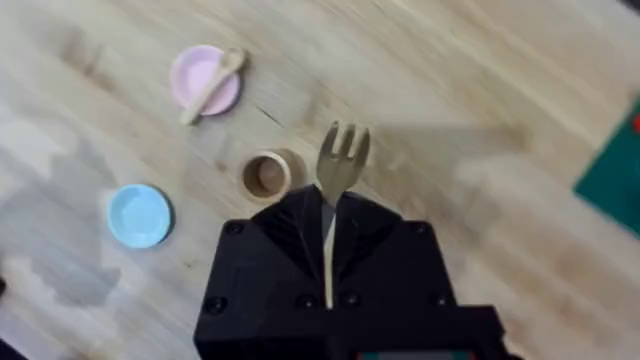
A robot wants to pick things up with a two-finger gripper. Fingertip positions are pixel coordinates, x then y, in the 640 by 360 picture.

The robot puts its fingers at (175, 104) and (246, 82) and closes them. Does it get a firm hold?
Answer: Yes

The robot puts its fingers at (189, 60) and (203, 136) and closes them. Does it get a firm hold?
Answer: No

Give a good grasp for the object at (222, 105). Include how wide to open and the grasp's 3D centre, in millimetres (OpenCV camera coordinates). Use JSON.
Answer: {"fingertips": [[198, 43], [216, 119]], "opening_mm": 90, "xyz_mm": [-136, -109, 428]}

